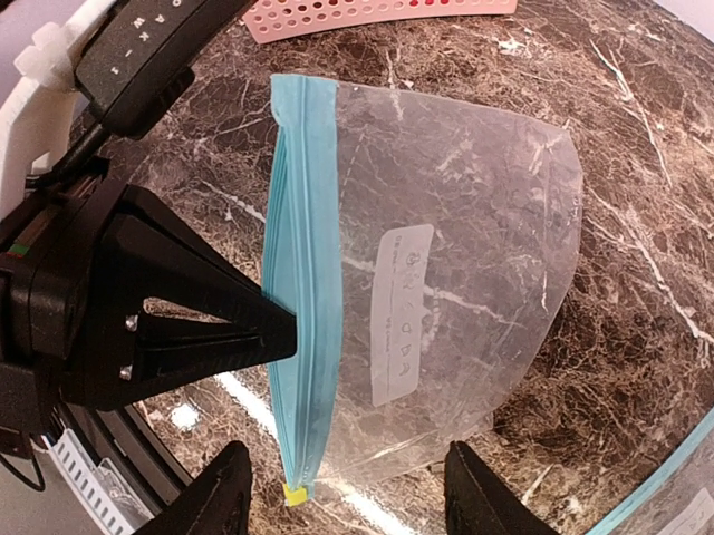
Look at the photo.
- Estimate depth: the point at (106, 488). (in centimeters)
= 25.0
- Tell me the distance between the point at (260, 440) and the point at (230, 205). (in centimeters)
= 18.3
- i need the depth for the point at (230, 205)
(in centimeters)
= 29.8
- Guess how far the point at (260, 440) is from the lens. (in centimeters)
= 24.5
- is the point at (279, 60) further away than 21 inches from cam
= No.
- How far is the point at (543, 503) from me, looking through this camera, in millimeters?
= 200
